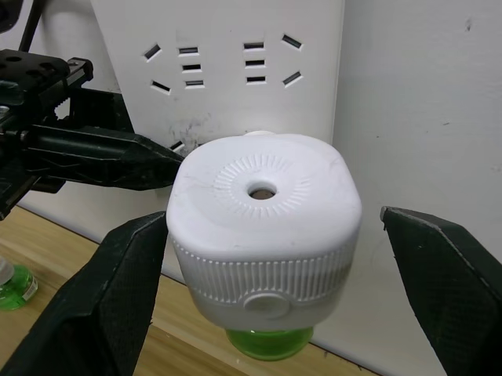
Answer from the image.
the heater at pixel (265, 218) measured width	5.4 centimetres
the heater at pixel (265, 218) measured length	7.8 centimetres
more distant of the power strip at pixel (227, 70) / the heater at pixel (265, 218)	The power strip
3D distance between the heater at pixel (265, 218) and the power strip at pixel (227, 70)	6.2 centimetres
